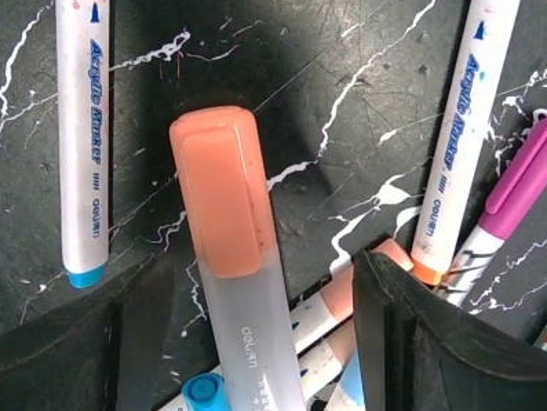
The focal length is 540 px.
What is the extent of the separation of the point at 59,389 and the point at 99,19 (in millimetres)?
96

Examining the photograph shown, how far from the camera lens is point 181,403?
19.1 cm

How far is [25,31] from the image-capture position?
141mm

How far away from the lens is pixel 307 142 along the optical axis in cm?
16.1

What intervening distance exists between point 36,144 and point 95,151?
2.0 centimetres

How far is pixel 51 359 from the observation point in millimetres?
75

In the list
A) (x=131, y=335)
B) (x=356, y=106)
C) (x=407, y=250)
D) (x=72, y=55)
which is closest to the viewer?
(x=131, y=335)

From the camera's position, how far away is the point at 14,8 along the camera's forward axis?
0.139m

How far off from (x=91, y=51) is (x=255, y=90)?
0.145 ft

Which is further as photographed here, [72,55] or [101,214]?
[101,214]

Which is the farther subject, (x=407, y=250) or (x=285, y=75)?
(x=407, y=250)

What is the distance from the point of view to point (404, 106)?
159 millimetres

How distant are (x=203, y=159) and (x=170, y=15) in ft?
0.128

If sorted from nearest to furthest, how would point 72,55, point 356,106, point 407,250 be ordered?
point 72,55
point 356,106
point 407,250

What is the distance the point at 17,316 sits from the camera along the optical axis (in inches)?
6.99

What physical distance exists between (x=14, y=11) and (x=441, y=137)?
122mm

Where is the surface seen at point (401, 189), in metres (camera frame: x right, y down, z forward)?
(0.040, -0.005, 0.170)

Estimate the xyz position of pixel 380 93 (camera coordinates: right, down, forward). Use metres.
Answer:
(0.031, -0.033, 0.156)

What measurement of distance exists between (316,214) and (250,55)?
5.3cm

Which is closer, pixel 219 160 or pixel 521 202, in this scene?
pixel 219 160

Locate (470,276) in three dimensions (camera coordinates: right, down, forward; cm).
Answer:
(6.4, 2.3, 17.4)

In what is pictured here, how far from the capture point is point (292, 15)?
0.145m

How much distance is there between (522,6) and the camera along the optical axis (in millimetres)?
149
